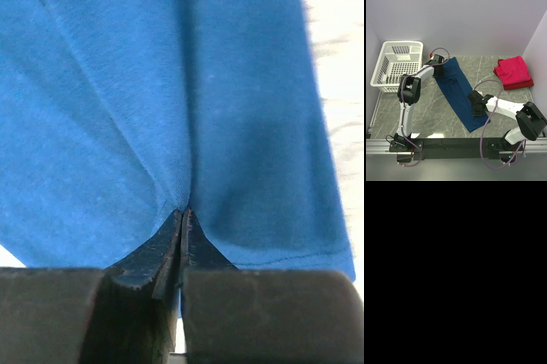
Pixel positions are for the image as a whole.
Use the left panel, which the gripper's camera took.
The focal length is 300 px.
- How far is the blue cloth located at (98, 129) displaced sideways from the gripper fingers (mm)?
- 40 mm to the left, approximately.
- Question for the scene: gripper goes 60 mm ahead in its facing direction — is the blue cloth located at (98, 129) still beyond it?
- No.
